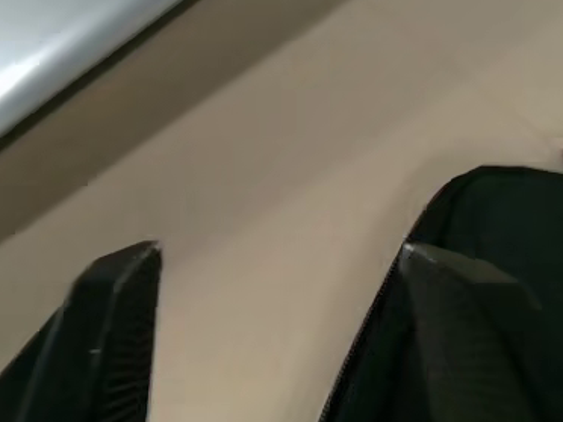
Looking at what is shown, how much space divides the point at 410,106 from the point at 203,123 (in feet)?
0.315

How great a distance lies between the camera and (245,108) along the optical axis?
10.58 inches

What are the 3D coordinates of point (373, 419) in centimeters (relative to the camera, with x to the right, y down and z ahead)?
(2.8, 6.5, 18.9)

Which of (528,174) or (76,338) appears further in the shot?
(528,174)

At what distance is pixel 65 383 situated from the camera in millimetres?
62

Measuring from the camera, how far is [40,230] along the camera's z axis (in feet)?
0.730

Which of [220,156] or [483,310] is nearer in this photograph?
[483,310]

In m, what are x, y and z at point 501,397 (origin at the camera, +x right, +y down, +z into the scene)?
(0.025, 0.021, 0.069)

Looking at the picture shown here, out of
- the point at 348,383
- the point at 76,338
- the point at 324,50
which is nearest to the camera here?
the point at 76,338

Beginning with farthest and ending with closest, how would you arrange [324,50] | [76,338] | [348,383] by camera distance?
[324,50]
[348,383]
[76,338]

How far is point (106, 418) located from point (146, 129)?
205mm

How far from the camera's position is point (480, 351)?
0.247ft

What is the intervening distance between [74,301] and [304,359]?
147 millimetres

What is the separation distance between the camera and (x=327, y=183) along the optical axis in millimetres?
251

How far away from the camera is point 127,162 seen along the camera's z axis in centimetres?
24.5

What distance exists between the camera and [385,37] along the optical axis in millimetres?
302

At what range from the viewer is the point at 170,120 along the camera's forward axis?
260 mm

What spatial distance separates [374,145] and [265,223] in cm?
6.3

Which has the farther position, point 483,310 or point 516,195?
point 516,195

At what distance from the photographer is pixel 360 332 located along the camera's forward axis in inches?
8.58

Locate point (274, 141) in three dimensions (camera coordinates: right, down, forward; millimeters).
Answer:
(-3, -30, 261)
